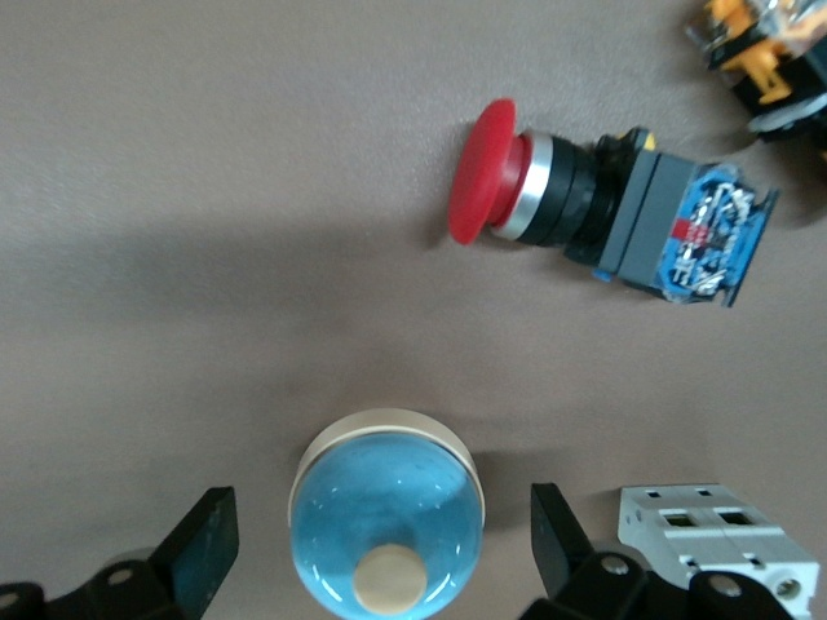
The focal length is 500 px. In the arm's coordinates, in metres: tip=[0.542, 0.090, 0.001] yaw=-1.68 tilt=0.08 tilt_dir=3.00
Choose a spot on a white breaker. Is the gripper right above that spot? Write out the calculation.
White breaker: at (688, 528)
Where the gripper would land: (383, 493)
Error right in the image ≈ 0.092 m
Error up in the image ≈ -0.002 m
Image right, in the arm's axes = (cos(yaw), sin(yaw)) = (cos(-1.68), sin(-1.68)) = (-0.109, -0.994)
Image up, in the arm's axes = (-sin(yaw), cos(yaw)) = (0.994, -0.109)
Move = error right × image right + error up × image up = 0.092 × (-0.109, -0.994) + (-0.002) × (0.994, -0.109) = (-0.012, -0.091) m
New position = tip + move = (0.542, 0.090) + (-0.012, -0.091) = (0.530, -0.001) m
Distance to move = √((-0.012)² + (-0.091)²) = 0.092 m
Lined up (within 0.02 m)? 0.092 ≥ 0.02, so no
